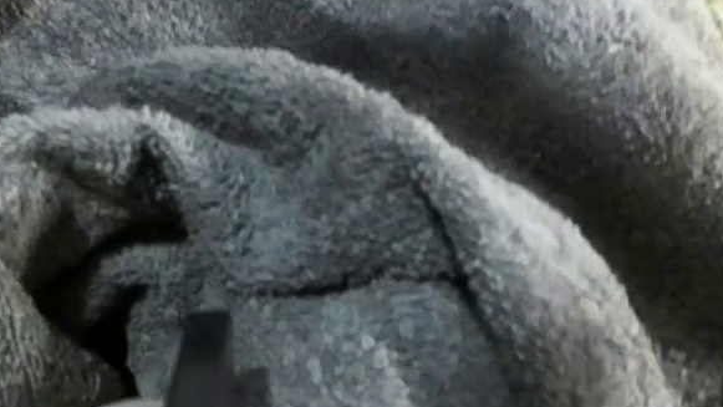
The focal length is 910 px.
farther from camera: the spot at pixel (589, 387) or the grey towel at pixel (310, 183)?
the grey towel at pixel (310, 183)
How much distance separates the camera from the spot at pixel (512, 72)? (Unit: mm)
244 mm
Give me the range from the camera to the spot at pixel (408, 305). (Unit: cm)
18.5 cm
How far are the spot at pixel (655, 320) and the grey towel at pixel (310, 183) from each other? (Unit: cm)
9.2 cm
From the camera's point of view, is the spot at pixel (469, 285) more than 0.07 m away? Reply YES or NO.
YES
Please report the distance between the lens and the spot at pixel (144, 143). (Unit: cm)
20.1 cm
